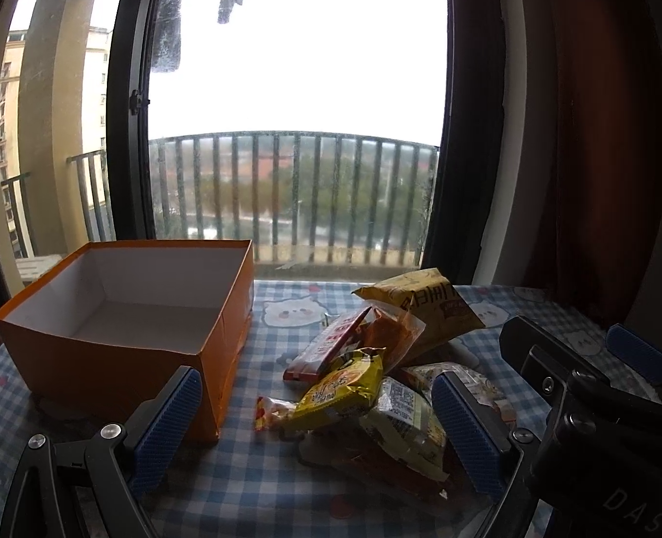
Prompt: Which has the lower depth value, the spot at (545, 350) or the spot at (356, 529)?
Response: the spot at (545, 350)

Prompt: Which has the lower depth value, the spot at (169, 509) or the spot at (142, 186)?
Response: the spot at (169, 509)

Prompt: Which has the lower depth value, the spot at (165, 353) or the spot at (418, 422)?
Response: the spot at (165, 353)

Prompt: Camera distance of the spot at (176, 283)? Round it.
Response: 40 cm

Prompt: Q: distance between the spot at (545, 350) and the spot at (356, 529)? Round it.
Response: 20 cm

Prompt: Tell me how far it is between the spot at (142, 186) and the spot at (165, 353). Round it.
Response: 58 cm

